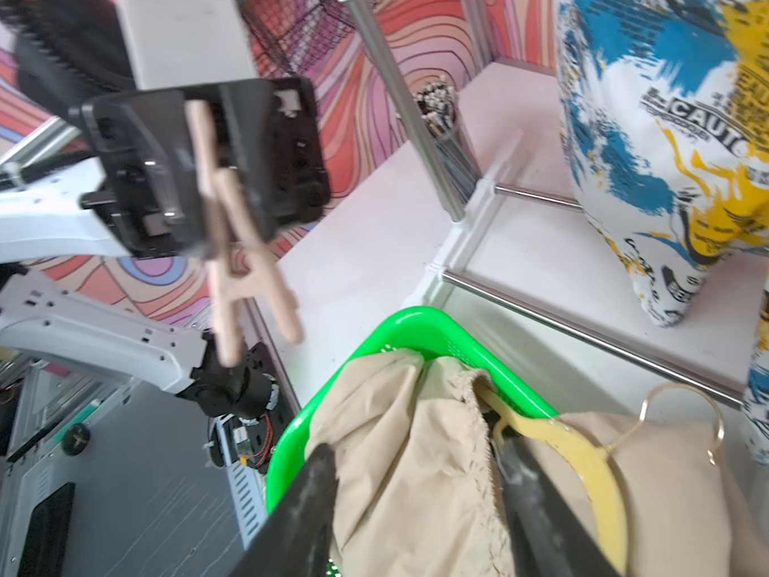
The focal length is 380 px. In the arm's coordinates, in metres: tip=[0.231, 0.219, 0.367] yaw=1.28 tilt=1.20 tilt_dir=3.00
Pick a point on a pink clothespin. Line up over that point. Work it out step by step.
Pink clothespin: at (231, 239)
Spot straight below the gripper: (553, 559)
Offset right in the image: about -0.052 m
Offset up in the image: about 0.059 m
Image right, in the arm's axes = (cos(yaw), sin(yaw)) = (cos(1.28), sin(1.28)) = (0.287, 0.958)
Image up, in the arm's axes = (-sin(yaw), cos(yaw)) = (-0.958, 0.287)
Move = offset right * image right + offset up * image up = -0.052 * (0.287, 0.958) + 0.059 * (-0.958, 0.287) = (-0.071, -0.033) m
Target = tip + move = (0.231, 0.219) + (-0.071, -0.033) = (0.160, 0.186) m
Distance to move = sqrt((-0.071)^2 + (-0.033)^2) = 0.078 m
Already lined up (within 0.02 m)? 0.078 >= 0.02, so no
